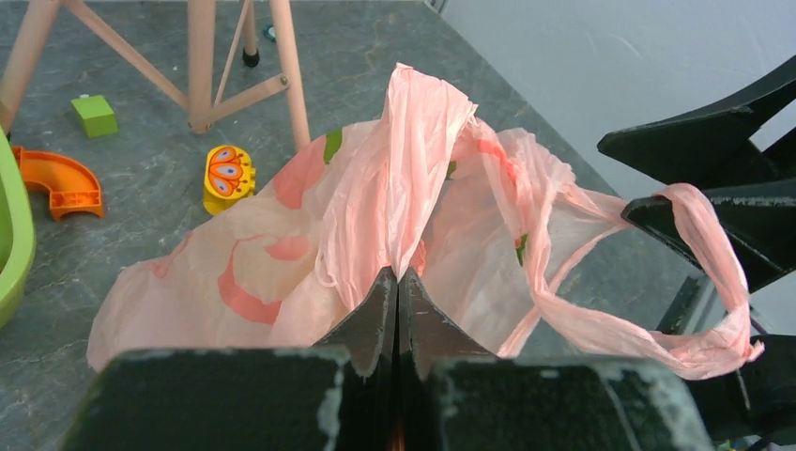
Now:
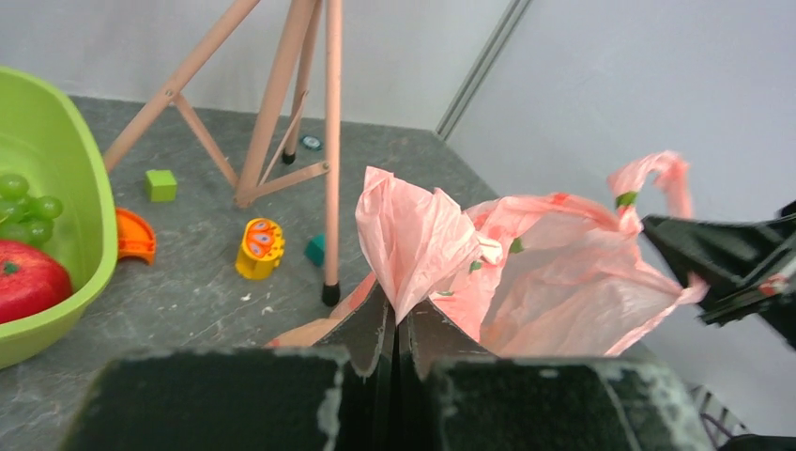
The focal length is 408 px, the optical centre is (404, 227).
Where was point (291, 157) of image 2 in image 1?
[254, 57]
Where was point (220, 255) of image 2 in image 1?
[184, 193]
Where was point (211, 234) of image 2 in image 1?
[170, 169]
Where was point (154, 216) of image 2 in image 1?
[96, 156]
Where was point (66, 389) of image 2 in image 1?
[29, 375]
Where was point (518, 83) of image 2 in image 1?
out of view
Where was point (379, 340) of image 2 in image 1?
on the gripper
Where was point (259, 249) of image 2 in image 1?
[225, 185]
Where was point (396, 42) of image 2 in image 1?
out of view
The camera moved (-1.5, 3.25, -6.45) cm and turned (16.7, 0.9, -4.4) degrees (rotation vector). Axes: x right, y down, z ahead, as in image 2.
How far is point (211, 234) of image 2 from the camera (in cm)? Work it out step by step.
Same point in image 1: (170, 169)
Lens distortion: small
Without the rotation = (170, 169) rotated by (-16.7, -0.9, 4.4) degrees = (163, 270)
Disparity in x = 163 - 211 = -48 px
Pixels from centre = 163 - 404 = -241 px
Depth = (focal length × move right - pixels from centre × move ahead) / disparity = (408 × (-1.5) - (-241) × (-6.45)) / (-48) = (-612 - 1554.45) / (-48) = -2166.45 / (-48) = 45.1 cm
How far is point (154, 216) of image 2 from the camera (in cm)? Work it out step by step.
Same point in image 1: (96, 156)
Lens distortion: small
Without the rotation = (96, 156) rotated by (-16.7, -0.9, 4.4) degrees = (93, 252)
Disparity in x = 93 - 154 = -61 px
Pixels from centre = 93 - 404 = -311 px
Depth = (focal length × move right - pixels from centre × move ahead) / disparity = (408 × (-1.5) - (-311) × (-6.45)) / (-61) = (-612 - 2005.95) / (-61) = -2617.95 / (-61) = 42.9 cm
